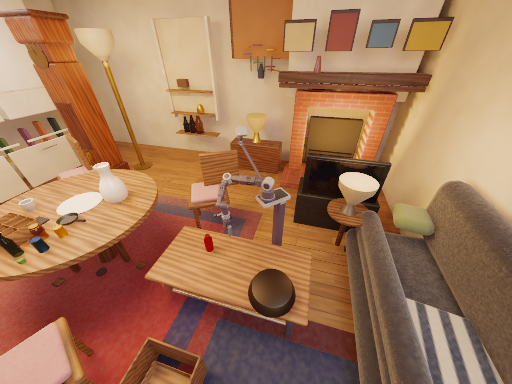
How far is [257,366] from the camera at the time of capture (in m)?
1.503

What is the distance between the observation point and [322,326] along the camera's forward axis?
5.652ft

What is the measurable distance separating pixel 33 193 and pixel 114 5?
145.02 inches

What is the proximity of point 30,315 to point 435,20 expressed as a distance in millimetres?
4918

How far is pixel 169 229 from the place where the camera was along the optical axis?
2655 mm

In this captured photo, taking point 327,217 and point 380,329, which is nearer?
point 380,329

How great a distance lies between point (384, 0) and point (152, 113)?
4.518m

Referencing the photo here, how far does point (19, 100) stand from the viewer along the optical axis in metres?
3.099

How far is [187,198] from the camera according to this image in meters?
3.268

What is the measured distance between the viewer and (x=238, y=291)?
5.025ft

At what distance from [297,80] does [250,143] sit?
1314mm

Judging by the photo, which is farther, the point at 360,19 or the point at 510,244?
the point at 360,19

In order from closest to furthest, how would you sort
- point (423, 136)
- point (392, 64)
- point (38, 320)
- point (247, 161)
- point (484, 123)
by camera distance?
point (484, 123)
point (38, 320)
point (423, 136)
point (392, 64)
point (247, 161)

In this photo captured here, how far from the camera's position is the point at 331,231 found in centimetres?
265.3

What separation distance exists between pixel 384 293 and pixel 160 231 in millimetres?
2481

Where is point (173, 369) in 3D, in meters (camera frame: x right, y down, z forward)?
(-0.584, 1.256, 1.417)

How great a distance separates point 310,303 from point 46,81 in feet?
14.760

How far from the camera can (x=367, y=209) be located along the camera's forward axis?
2.177 meters

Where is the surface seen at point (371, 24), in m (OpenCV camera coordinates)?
(1.316, -1.908, 2.282)

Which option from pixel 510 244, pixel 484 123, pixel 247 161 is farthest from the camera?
pixel 247 161

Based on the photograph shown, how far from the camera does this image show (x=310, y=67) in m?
2.917

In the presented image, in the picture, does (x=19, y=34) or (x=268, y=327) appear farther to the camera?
(x=19, y=34)

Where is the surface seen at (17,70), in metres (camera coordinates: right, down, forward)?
(-3.608, -1.838, 3.030)
